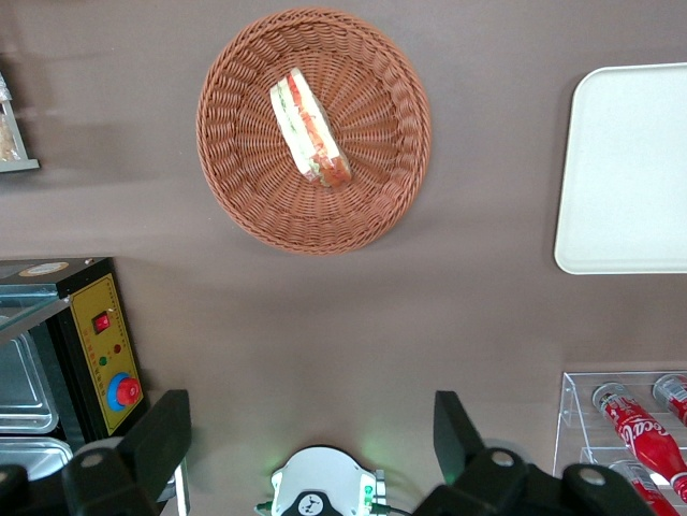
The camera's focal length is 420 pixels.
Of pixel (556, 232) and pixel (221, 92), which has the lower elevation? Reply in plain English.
The one that's lower is pixel (556, 232).
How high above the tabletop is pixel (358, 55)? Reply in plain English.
Measured up from the tabletop, pixel (358, 55) is at 17 mm.
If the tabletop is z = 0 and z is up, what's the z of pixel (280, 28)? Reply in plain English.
Relative to the tabletop, the height of pixel (280, 28) is 38 mm.
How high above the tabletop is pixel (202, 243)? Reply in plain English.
Measured up from the tabletop, pixel (202, 243) is at 0 mm.
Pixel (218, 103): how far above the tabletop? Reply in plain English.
Pixel (218, 103) is 34 mm above the tabletop.
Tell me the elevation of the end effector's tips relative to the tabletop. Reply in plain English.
The tool tip's height over the tabletop is 444 mm.
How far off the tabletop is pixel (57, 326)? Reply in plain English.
Measured up from the tabletop, pixel (57, 326) is at 124 mm.
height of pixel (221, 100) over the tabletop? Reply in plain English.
Relative to the tabletop, the height of pixel (221, 100) is 30 mm.
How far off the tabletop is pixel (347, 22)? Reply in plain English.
Measured up from the tabletop, pixel (347, 22) is at 49 mm.
